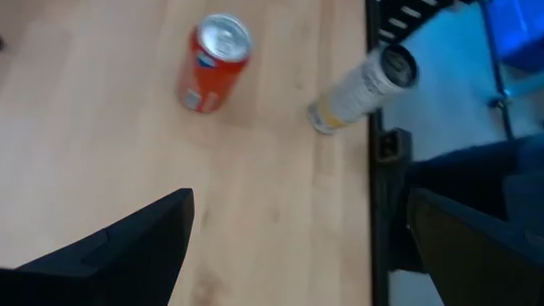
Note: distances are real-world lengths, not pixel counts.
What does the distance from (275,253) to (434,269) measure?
1.075 feet

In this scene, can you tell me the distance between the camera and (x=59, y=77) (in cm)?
36.3

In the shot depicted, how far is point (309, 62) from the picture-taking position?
51.1 cm

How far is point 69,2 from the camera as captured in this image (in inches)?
15.41

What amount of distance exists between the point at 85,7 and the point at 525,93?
2.383m

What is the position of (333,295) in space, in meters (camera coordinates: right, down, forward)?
(0.078, 0.181, 0.419)

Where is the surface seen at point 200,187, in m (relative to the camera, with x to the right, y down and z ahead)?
(-0.086, 0.041, 0.391)

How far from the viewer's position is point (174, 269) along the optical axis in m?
0.093

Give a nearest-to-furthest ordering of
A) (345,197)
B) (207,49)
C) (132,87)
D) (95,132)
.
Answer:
(207,49) → (95,132) → (132,87) → (345,197)

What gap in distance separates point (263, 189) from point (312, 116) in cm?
13.1

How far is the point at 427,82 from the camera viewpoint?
6.145 feet

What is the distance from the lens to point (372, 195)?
48.8 centimetres

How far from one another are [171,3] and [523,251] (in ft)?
1.585

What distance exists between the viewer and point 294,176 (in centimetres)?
44.4

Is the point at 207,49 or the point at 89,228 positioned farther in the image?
the point at 89,228

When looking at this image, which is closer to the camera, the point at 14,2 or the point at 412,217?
the point at 412,217

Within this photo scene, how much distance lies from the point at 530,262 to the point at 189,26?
1.513 ft

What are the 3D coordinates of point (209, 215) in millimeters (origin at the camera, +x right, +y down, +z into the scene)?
(-74, 74, 386)

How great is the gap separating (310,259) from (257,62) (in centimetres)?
28.1

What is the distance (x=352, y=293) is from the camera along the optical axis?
431 millimetres

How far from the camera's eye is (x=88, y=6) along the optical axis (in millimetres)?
399

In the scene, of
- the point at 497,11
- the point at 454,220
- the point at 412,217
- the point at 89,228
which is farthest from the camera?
the point at 497,11
